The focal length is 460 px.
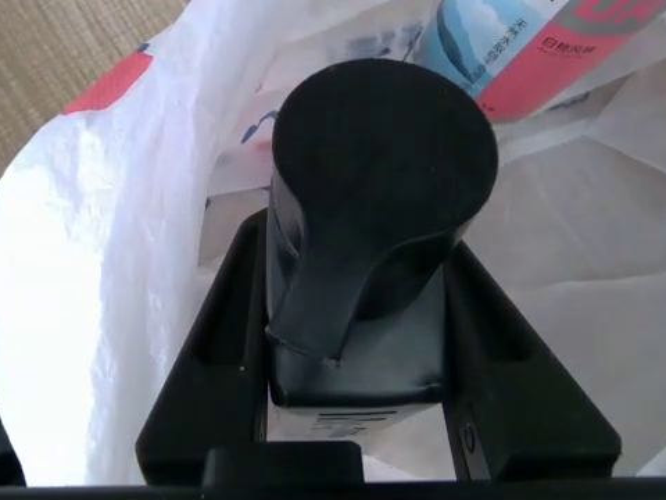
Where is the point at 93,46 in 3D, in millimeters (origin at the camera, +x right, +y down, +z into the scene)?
(-119, -100, 210)

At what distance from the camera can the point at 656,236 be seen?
0.242 metres

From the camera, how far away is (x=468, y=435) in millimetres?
85

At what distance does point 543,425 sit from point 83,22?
251 millimetres

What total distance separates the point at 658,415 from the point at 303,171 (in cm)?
24.2

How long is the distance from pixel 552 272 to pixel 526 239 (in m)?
0.022

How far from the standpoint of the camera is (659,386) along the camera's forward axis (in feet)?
0.741

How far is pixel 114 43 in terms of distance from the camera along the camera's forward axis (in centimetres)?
21.1

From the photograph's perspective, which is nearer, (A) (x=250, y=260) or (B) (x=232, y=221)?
(A) (x=250, y=260)

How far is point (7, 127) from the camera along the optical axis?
0.200 metres

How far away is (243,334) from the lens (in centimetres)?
8.7

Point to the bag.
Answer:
(96, 278)

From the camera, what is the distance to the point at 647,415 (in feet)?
0.733

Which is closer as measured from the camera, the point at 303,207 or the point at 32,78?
the point at 303,207

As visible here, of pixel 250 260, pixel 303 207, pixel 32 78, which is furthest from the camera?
pixel 32 78

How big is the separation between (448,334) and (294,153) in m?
0.049

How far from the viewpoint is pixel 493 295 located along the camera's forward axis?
3.67 inches

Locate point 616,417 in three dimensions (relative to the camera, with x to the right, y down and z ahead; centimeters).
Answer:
(13.5, 8.0, 22.3)
